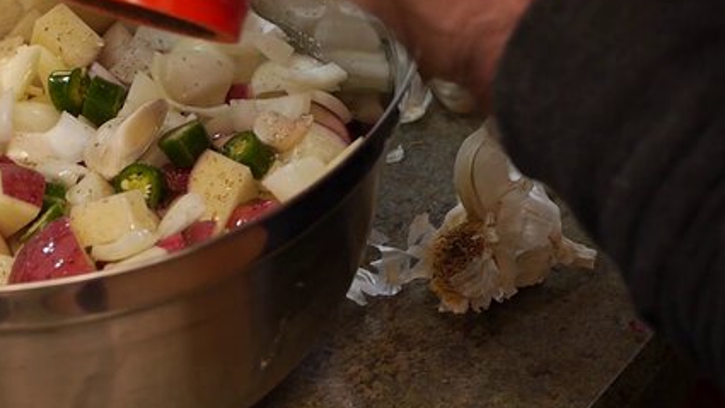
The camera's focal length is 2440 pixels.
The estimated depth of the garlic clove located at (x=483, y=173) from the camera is 90.8 centimeters.
